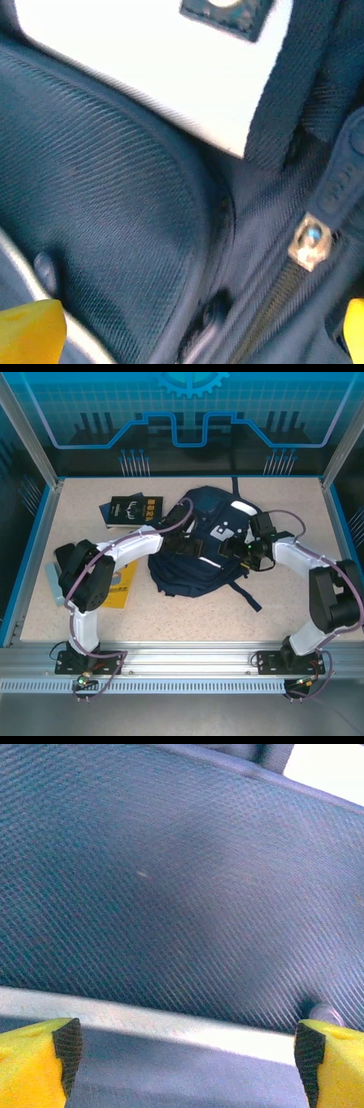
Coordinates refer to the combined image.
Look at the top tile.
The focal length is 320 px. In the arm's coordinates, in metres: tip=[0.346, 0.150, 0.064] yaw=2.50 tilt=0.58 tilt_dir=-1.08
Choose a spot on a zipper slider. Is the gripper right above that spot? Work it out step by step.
Zipper slider: pixel (310, 240)
Where the gripper would land: (234, 284)
Error right in the image ≈ 0.026 m
Error up in the image ≈ 0.023 m
Image right, in the arm's axes = (cos(yaw), sin(yaw)) = (cos(2.50), sin(2.50)) = (-0.801, 0.598)
Image up, in the arm's axes = (-sin(yaw), cos(yaw)) = (-0.598, -0.801)
Move = error right × image right + error up × image up = 0.026 × (-0.801, 0.598) + 0.023 × (-0.598, -0.801) = (-0.035, -0.003) m
Goal = tip + move = (0.346, 0.150) + (-0.035, -0.003) = (0.311, 0.147) m
Distance to move = √((-0.035)² + (-0.003)²) = 0.035 m
Lined up (within 0.02 m)? 0.035 ≥ 0.02, so no
